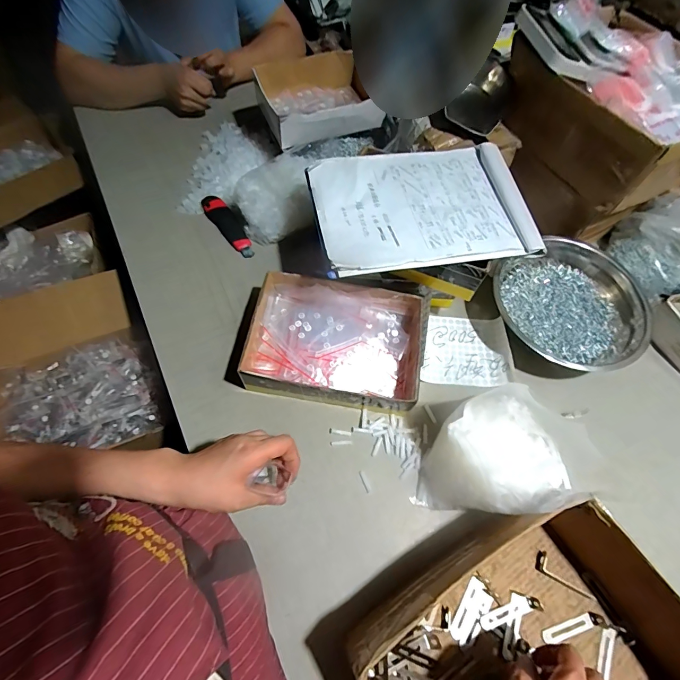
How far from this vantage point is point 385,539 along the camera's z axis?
0.487 m

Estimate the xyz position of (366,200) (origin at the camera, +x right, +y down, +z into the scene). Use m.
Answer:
(0.040, -0.208, 0.550)

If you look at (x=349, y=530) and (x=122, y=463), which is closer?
(x=122, y=463)

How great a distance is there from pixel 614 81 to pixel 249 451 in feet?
2.533

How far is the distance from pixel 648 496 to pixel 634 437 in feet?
0.271

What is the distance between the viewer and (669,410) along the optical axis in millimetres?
581

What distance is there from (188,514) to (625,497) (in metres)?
0.583

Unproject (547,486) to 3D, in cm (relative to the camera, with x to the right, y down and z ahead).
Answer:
(25.7, 18.1, 45.9)

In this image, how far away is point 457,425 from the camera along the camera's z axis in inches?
19.07

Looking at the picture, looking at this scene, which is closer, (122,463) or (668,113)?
(122,463)

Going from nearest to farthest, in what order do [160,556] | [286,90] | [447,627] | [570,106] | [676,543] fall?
[160,556], [447,627], [676,543], [570,106], [286,90]

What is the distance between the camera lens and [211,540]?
366 mm

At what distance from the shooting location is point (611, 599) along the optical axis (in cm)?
45.9

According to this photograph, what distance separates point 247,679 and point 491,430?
14.18 inches

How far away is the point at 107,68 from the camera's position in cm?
75.4

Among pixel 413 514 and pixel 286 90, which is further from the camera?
pixel 286 90

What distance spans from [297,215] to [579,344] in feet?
1.751

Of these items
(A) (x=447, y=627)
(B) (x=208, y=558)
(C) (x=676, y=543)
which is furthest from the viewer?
(C) (x=676, y=543)

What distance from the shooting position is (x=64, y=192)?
964 millimetres

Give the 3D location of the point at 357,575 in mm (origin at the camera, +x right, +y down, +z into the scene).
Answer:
(23, 298, 469)

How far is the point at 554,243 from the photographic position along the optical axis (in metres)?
0.637

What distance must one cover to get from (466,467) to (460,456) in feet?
0.050

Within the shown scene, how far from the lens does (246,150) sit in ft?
2.500
